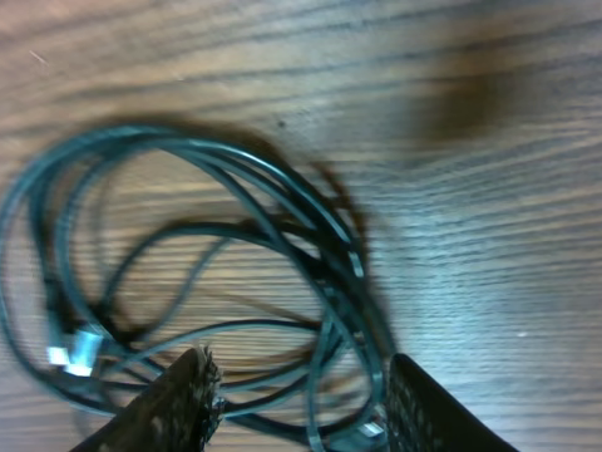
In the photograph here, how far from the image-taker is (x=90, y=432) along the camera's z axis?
0.827 feet

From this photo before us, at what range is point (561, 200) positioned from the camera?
117 mm

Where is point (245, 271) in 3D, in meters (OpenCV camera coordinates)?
(-0.022, 0.018, 0.159)

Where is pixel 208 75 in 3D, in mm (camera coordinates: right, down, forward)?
(-29, -47, 126)

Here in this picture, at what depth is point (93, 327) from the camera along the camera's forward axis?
194mm

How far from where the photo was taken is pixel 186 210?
0.153 metres

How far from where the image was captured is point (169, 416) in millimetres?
65

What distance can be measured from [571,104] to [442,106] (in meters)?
0.033

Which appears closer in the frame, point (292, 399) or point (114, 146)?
point (114, 146)

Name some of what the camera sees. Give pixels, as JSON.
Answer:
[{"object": "cables", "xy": [329, 271]}]

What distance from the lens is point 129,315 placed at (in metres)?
0.190

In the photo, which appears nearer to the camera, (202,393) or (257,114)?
(202,393)

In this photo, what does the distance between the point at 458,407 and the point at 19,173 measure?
17.9cm

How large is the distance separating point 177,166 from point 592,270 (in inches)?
5.52

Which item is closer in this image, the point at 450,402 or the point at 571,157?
the point at 450,402

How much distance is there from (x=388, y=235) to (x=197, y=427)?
0.085 m

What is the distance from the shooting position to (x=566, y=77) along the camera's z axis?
0.336 ft

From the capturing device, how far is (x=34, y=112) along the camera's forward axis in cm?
14.9
